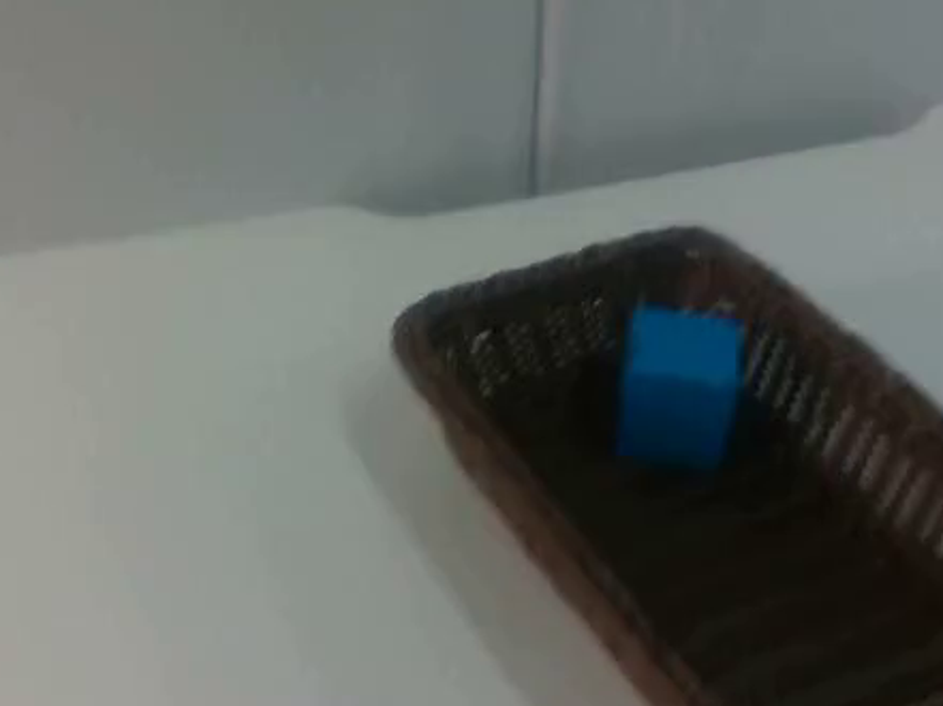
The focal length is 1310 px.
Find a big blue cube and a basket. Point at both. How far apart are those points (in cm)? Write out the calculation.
Big blue cube: at (681, 386), depth ≈ 57.4 cm
Basket: at (599, 600), depth ≈ 48.9 cm
Difference in the image plane ≈ 9.5 cm
Depth difference = 57.4 - 48.9 = 8.5 cm
Total distance = √(difference in the image plane² + depth difference²) = √(9.5² + 8.5²) = 12.7 cm
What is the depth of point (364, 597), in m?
0.56
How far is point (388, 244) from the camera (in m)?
0.77
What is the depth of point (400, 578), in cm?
57.3
